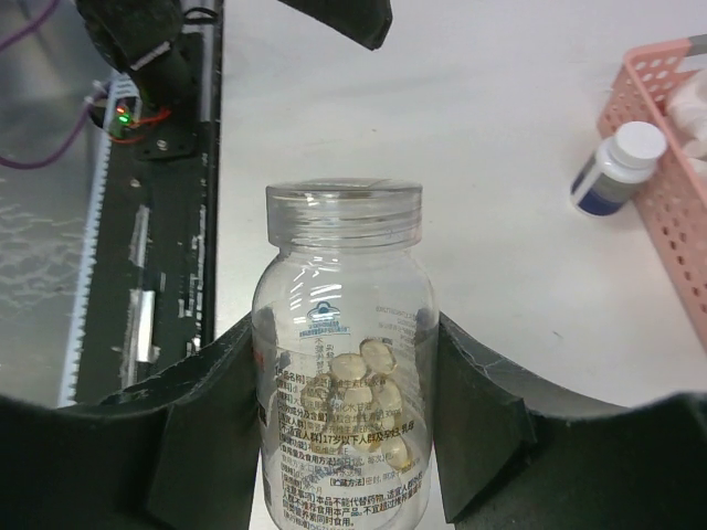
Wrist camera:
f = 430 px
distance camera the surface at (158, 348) approximately 0.393 meters
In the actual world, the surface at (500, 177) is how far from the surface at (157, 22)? approximately 0.367 meters
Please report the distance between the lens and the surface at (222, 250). approximately 0.432 meters
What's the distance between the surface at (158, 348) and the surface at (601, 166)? approximately 0.424 meters
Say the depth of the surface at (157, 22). approximately 0.405 meters
